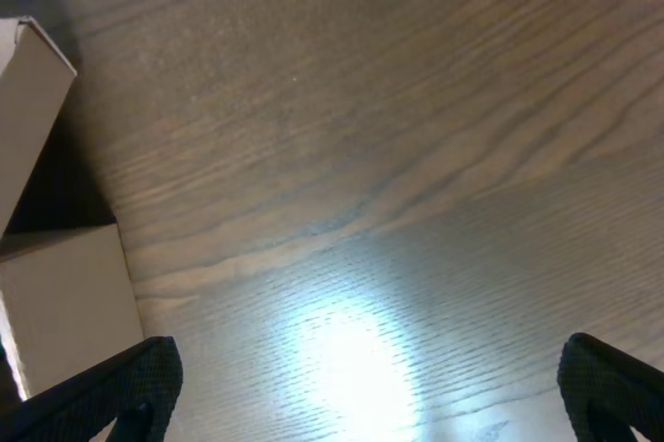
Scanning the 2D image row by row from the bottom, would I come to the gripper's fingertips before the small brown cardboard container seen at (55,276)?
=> Yes.
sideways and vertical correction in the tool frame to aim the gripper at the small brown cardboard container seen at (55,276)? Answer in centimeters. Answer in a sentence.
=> Move the gripper 18.7 cm to the left and 5.8 cm down.
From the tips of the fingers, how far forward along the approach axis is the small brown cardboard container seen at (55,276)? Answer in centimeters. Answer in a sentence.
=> Along the tool axis, the small brown cardboard container seen at (55,276) sits beyond the tool tip by 12.7 cm.
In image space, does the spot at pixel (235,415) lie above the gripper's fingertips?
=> No.
